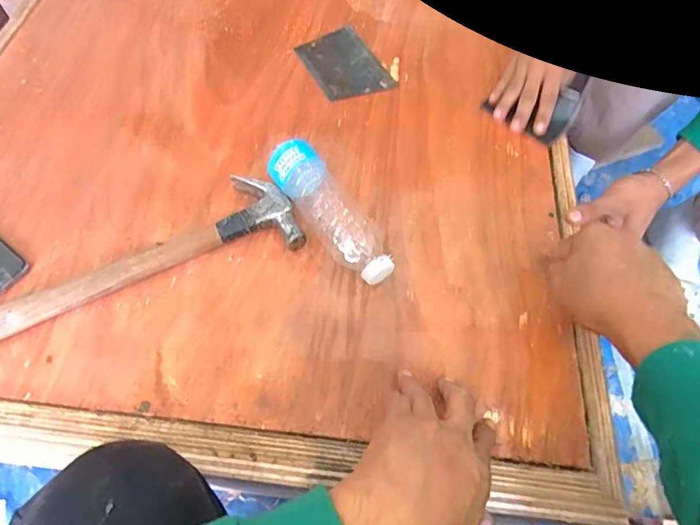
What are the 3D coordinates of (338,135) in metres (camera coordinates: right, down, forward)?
(-0.014, -0.158, 0.570)

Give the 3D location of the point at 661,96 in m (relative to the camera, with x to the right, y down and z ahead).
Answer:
(0.373, -0.199, 0.550)

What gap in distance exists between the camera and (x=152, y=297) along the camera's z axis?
46.2 centimetres

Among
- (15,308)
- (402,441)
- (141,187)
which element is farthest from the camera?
(141,187)

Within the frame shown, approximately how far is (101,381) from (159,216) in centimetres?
18.1

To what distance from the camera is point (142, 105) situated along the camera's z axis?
1.924 feet

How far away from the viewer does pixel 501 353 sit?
438 millimetres

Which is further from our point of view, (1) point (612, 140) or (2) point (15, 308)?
(1) point (612, 140)

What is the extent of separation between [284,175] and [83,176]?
0.23 meters

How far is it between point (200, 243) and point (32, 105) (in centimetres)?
31.2

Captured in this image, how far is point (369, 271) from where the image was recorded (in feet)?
1.44

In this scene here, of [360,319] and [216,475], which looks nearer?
[216,475]

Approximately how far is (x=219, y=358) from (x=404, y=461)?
0.731ft

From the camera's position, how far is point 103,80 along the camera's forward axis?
1.978 ft

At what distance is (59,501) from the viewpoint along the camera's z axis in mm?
289

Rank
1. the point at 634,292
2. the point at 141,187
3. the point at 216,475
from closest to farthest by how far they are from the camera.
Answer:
1. the point at 634,292
2. the point at 216,475
3. the point at 141,187

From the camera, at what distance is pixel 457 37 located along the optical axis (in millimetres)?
662

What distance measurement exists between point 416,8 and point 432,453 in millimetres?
647

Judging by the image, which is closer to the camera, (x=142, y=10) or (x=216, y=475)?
(x=216, y=475)

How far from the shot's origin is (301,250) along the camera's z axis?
0.49m

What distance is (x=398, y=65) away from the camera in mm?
635

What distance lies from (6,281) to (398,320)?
393 mm

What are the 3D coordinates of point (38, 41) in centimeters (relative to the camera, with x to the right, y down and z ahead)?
(-43.0, -30.5, 63.3)
